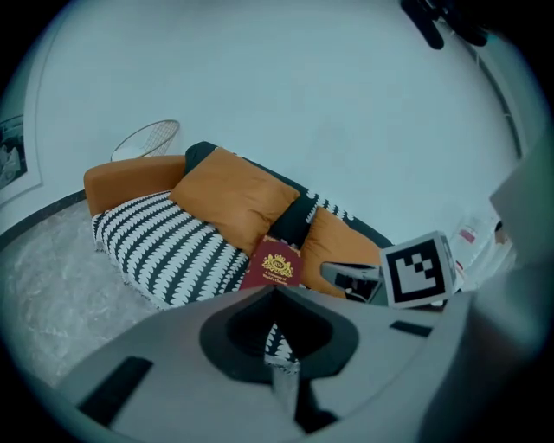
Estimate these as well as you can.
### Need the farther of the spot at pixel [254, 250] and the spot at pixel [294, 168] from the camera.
the spot at pixel [294, 168]

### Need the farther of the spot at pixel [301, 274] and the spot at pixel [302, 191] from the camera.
the spot at pixel [302, 191]

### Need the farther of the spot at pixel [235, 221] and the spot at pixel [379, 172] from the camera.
the spot at pixel [379, 172]

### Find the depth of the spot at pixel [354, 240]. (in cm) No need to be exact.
57 centimetres

